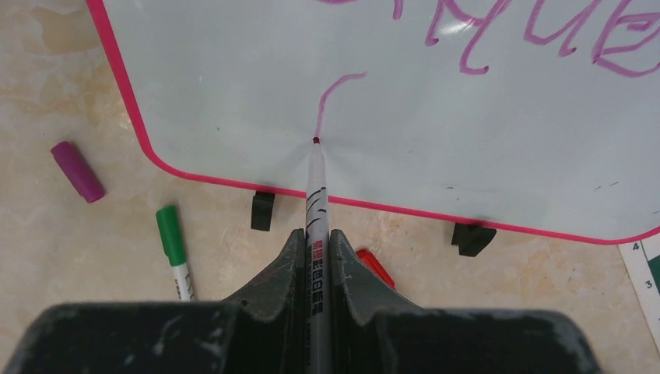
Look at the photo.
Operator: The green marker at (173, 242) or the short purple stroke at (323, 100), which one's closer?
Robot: The nearer one is the short purple stroke.
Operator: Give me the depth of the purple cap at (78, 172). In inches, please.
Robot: Close to 8.7in.
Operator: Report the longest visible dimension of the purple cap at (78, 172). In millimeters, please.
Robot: I make the purple cap at (78, 172) about 43mm.
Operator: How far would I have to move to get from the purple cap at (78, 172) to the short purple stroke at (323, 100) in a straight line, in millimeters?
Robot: Straight line: 179mm.
